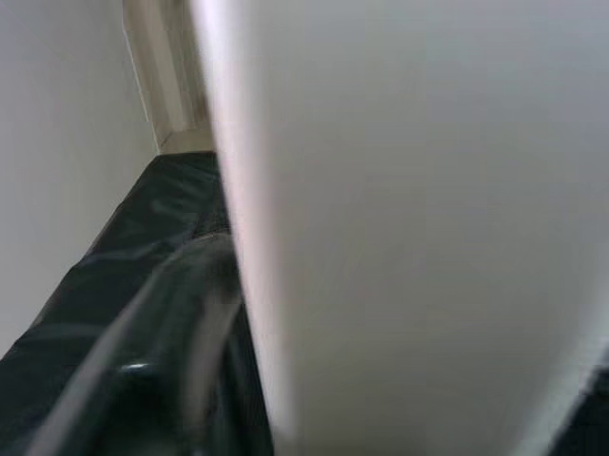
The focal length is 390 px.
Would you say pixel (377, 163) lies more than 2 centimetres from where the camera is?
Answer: Yep.
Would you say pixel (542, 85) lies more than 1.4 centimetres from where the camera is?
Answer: Yep.
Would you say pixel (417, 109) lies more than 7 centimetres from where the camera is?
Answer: Nope.
